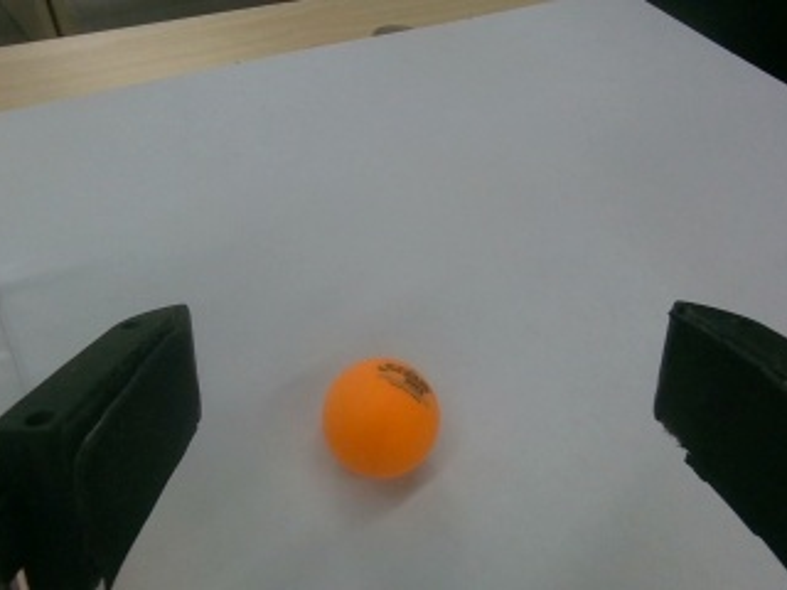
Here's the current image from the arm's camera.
Prompt: More than 3 inches wide: is that true of the orange ball? Write 1 for yes and 0 for no.
Response: 0

